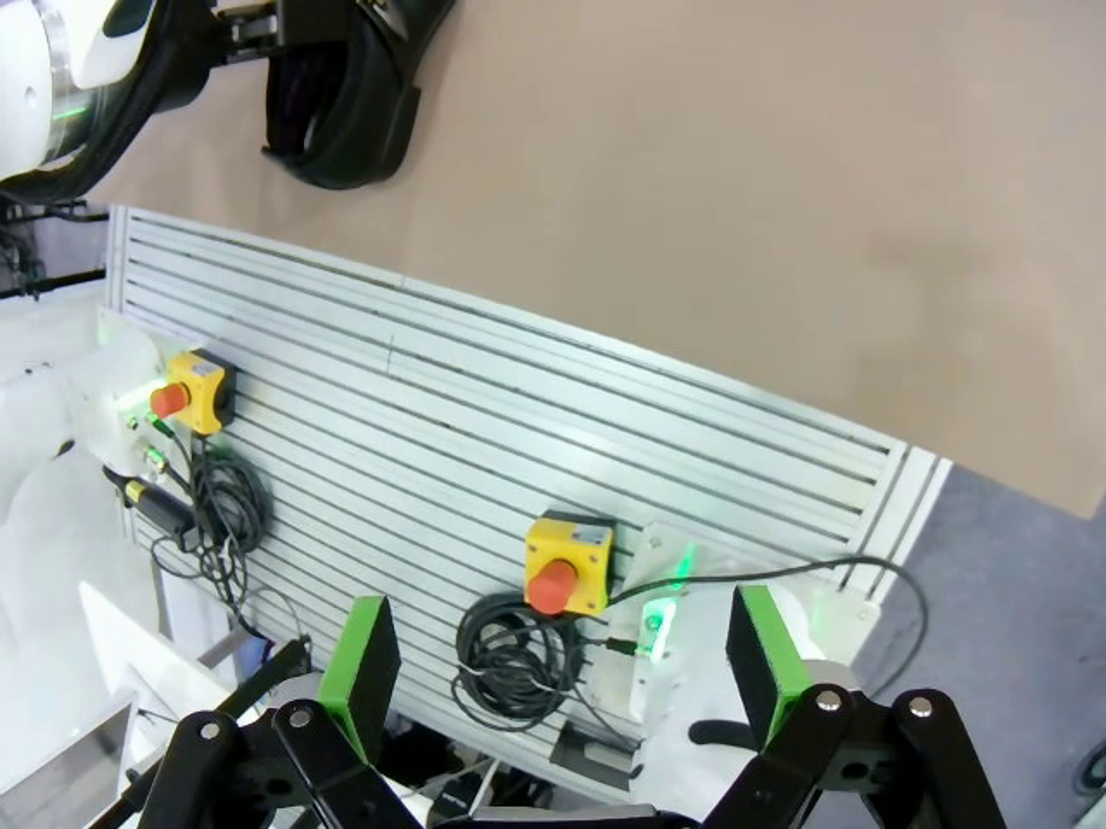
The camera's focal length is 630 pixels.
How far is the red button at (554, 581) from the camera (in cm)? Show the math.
Actual size: about 4.9 cm
Edges: (539, 610), (566, 561)
Apparent size = sqrt((566 - 539)^2 + (610 - 561)^2) = 56 px
Depth = focal length * actual size / apparent size = 630 * 4.9 / 56 = 55.1 cm
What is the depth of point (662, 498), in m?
0.56
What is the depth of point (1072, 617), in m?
1.13
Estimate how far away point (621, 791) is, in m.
0.68
